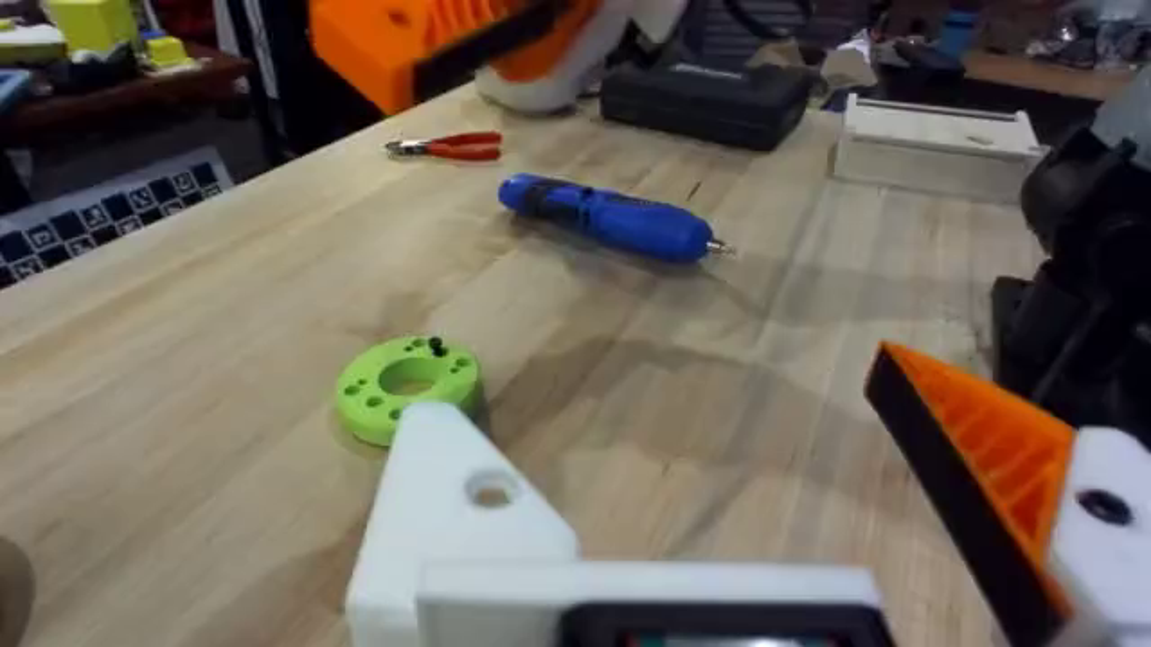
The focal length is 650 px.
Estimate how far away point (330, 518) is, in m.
0.346
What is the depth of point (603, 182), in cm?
69.6
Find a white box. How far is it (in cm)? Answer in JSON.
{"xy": [936, 144], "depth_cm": 66.2}
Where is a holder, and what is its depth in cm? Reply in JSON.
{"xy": [459, 523], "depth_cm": 12.7}
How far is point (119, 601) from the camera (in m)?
0.307
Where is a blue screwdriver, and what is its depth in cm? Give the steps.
Pixel: (610, 216)
Endpoints: (497, 192), (730, 248)
Span in the image = sqrt((730 - 497)^2 + (248 - 192)^2) = 240 px
Actual span: about 22.0 cm
Distance from the camera = focal length * actual span / span in the image = 650 * 22.0 / 240 = 59.6 cm
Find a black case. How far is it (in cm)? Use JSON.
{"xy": [702, 97], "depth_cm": 76.3}
